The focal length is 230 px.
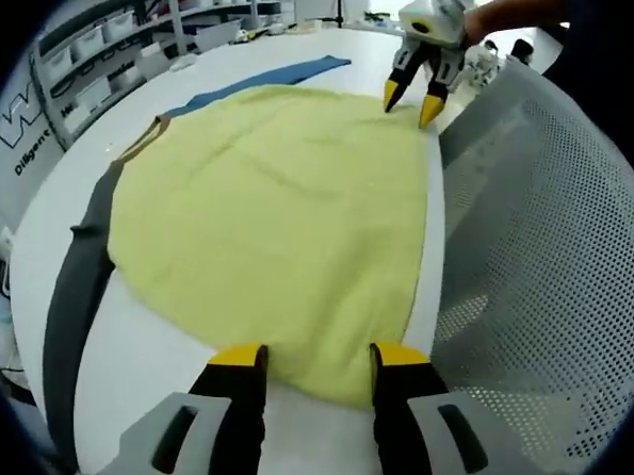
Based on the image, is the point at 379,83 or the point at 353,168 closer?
the point at 353,168

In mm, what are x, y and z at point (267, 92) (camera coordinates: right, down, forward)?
(-78, -230, 300)

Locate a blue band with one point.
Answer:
(271, 76)

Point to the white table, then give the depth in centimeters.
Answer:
(152, 377), 10.6 centimeters

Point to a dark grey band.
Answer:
(75, 276)

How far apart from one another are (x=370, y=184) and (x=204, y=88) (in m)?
0.465

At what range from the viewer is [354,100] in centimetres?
29.8

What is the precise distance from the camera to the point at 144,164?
229mm

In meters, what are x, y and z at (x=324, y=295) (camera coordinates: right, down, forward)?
(0.005, 0.037, 0.142)

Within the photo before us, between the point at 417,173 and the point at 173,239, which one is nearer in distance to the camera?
the point at 173,239

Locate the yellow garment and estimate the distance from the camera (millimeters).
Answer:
[271,217], 175 millimeters

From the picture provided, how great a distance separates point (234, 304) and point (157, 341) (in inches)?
2.80

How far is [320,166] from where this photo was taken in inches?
8.18

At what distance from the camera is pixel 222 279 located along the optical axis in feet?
0.485

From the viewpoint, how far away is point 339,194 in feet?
0.615

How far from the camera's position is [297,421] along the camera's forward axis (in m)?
0.099

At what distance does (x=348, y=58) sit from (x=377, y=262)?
0.620 metres

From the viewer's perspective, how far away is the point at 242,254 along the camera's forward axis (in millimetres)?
158

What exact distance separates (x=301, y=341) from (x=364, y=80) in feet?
1.488

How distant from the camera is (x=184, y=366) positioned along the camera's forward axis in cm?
11.4
